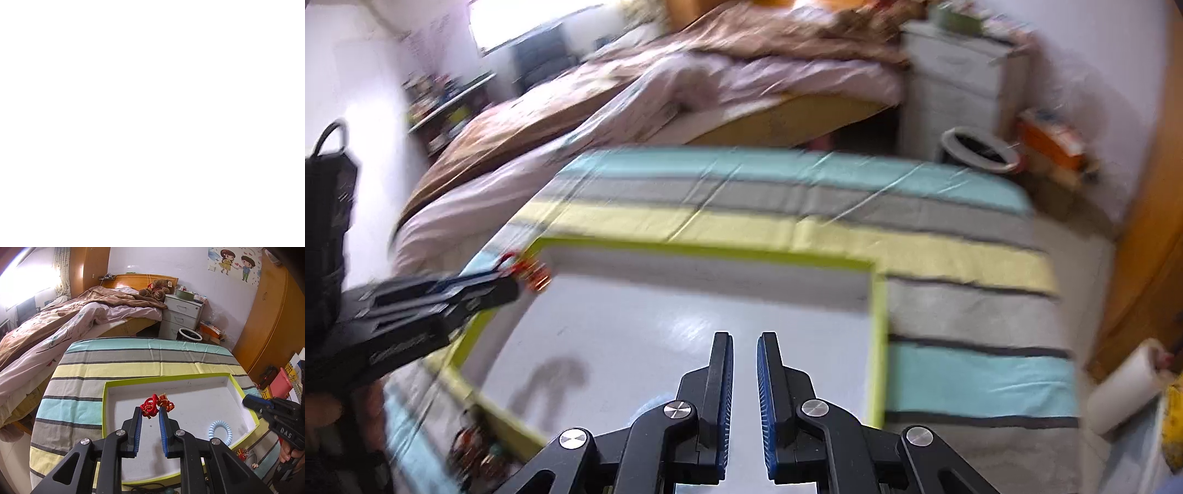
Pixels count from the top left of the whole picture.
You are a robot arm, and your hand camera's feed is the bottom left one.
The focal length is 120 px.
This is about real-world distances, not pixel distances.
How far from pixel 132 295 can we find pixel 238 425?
55.47 inches

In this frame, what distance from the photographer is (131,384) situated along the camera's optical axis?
19.5 centimetres

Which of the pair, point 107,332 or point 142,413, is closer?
point 142,413

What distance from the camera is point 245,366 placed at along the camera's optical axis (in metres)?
0.79

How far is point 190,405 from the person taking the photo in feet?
0.67

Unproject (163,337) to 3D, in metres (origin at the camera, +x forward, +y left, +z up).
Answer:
(1.339, -0.146, 0.511)

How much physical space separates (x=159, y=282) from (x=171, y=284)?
15.6cm

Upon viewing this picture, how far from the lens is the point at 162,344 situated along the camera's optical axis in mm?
338

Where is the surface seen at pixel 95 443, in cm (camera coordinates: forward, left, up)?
(7.2, 4.2, -4.8)

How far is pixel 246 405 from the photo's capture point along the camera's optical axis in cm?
14.1

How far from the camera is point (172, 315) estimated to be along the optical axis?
111.1 cm

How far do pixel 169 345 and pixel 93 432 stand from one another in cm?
29.8

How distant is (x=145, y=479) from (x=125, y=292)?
185.2 centimetres

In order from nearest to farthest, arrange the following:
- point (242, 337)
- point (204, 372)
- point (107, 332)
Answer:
1. point (204, 372)
2. point (107, 332)
3. point (242, 337)

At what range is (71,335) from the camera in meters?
0.44

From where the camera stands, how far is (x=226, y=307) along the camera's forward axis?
3.516ft

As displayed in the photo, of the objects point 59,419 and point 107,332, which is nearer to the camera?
point 59,419

